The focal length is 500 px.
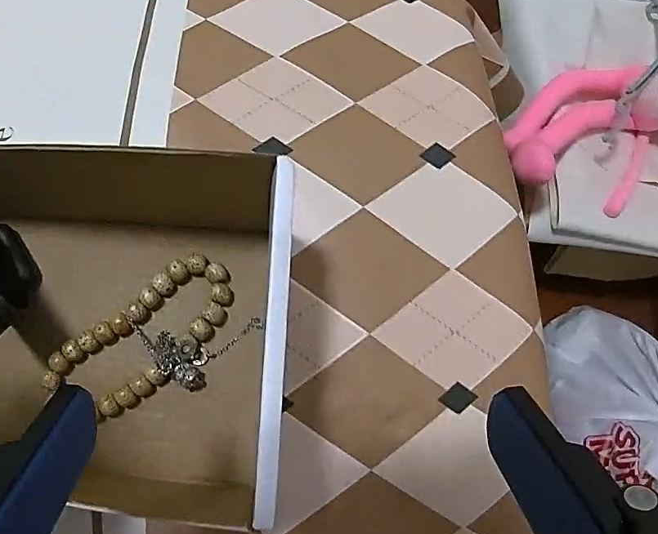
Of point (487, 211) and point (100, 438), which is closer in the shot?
point (100, 438)

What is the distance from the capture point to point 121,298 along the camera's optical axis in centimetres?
20.9

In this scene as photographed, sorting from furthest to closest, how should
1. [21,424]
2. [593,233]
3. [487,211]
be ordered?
[593,233], [487,211], [21,424]

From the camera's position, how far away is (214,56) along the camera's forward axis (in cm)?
25.4

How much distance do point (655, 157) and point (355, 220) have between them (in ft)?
1.92

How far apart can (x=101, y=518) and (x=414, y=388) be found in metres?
0.15

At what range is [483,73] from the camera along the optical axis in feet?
0.90

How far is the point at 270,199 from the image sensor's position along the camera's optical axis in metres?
0.19

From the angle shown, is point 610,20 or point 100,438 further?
point 610,20

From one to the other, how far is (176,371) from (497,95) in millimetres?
329

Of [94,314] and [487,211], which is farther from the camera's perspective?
[487,211]

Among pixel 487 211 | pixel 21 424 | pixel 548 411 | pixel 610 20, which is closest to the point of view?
pixel 21 424

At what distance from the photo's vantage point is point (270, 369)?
0.464ft

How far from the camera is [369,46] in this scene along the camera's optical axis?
26.7 cm

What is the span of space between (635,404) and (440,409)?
1.511 feet

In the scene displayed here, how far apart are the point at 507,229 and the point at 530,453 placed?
0.561 ft

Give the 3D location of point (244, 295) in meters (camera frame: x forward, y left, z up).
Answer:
(0.216, 0.036, -0.012)

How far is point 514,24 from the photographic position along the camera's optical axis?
61.7 cm

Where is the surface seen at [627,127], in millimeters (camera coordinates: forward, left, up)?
(589, -415, 186)

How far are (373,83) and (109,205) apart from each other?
0.15 meters

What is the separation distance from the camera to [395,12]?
277 mm

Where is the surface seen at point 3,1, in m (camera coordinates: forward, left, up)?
(0.254, 0.218, 0.181)

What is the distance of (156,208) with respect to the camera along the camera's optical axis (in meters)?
0.20
